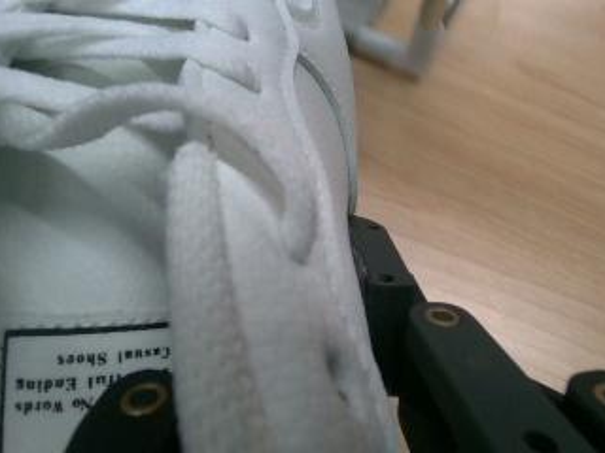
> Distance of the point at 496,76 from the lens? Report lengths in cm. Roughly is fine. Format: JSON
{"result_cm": 19}
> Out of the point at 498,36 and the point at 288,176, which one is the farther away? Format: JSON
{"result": "point at 498,36"}
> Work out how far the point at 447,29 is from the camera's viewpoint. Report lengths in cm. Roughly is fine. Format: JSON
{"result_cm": 20}
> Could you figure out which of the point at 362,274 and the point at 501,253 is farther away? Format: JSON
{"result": "point at 501,253"}
